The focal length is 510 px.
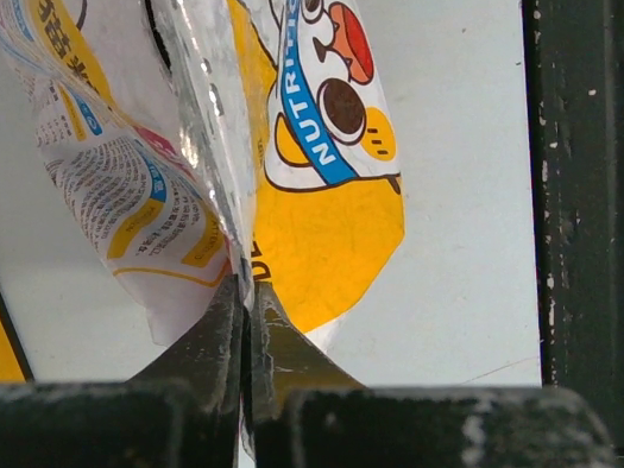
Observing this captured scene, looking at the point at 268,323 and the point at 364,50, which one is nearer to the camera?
the point at 268,323

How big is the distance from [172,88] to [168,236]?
69 mm

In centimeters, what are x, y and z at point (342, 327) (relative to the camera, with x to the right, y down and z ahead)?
(2.2, 7.1, 39.5)

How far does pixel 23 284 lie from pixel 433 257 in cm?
33.0

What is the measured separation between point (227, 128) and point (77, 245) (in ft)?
1.06

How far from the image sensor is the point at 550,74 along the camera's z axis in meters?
0.35

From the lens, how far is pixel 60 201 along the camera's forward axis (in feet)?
1.27

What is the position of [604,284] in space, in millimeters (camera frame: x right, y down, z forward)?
(200, 35, 374)

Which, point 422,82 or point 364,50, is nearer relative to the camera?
point 364,50

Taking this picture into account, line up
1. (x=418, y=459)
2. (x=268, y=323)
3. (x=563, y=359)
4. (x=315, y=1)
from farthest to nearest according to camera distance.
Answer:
1. (x=563, y=359)
2. (x=315, y=1)
3. (x=268, y=323)
4. (x=418, y=459)

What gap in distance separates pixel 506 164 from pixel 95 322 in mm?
337

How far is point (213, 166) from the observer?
0.12 m

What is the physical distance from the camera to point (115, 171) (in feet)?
0.61

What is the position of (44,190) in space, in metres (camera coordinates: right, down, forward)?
(-0.213, -0.034, 0.385)

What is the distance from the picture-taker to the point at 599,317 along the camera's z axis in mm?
380

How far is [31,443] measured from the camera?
1.20 inches

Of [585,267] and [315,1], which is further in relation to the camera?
[585,267]

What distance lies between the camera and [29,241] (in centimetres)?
39.6

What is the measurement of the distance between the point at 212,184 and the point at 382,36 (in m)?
0.27

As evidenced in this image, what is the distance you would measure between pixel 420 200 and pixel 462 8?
128 mm

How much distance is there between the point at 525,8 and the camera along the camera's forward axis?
339 millimetres

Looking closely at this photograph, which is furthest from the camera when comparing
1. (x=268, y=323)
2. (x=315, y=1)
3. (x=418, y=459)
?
(x=315, y=1)

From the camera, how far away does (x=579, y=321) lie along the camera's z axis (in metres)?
0.38
